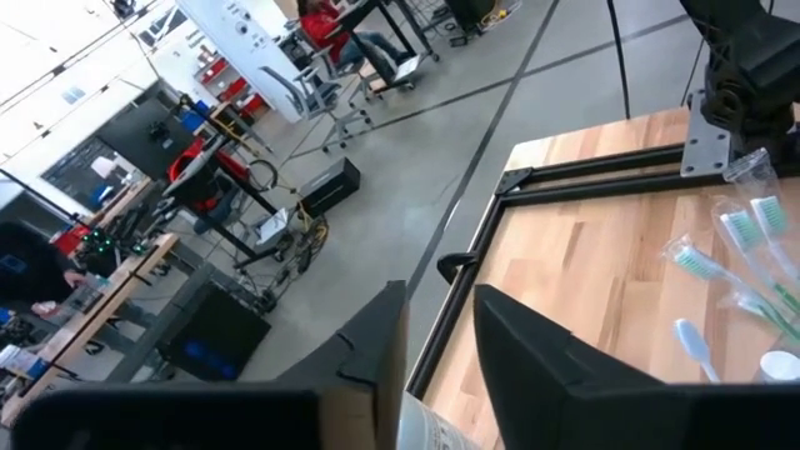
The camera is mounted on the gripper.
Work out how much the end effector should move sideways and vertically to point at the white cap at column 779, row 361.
Right 25.9 cm, down 13.3 cm.

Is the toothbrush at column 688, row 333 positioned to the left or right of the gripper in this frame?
Right.

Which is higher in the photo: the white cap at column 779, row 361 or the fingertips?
The fingertips.

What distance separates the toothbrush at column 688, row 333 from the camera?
29.7 cm.

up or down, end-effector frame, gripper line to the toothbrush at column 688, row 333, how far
Down 11.9 cm.

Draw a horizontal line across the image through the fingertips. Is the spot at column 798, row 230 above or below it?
Above.

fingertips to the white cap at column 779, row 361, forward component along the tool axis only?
14.3 cm.

